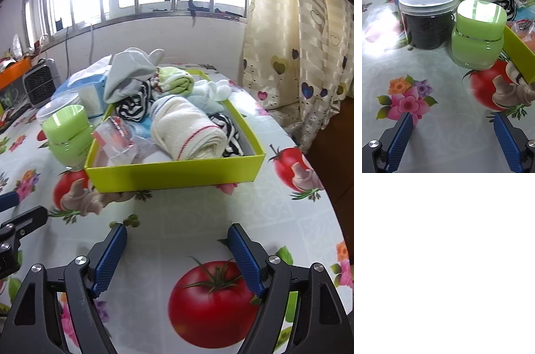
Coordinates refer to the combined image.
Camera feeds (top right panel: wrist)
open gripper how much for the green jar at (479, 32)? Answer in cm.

5.0 centimeters.

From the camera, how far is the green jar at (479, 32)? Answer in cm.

12.1 centimeters.

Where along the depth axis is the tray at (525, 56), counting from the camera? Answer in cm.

14.0 centimeters.

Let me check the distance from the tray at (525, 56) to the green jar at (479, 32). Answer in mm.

59 millimeters.

